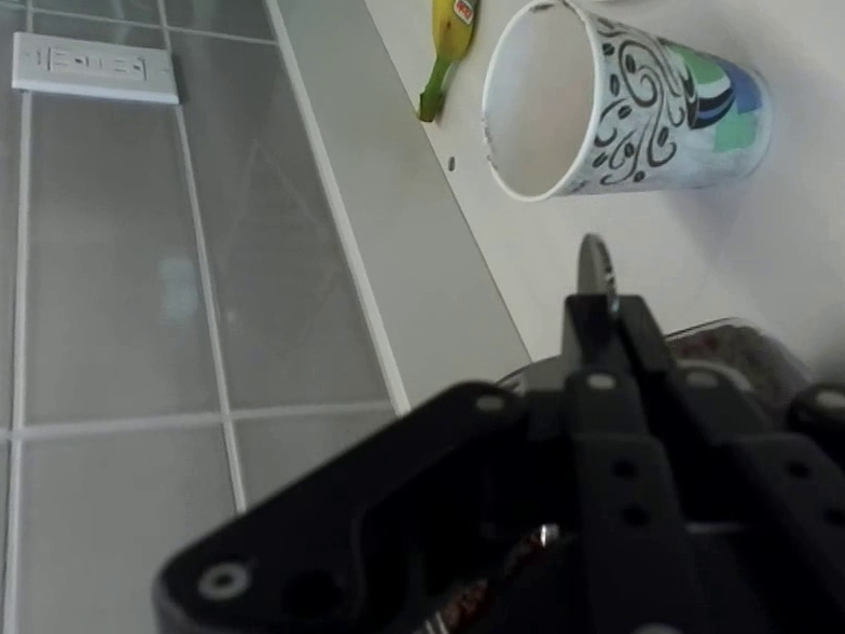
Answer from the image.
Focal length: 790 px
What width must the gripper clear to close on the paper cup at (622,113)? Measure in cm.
Maybe 7.0 cm.

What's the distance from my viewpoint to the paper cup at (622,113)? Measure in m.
0.312 m, roughly.

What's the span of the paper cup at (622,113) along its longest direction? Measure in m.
It comes to about 0.128 m.

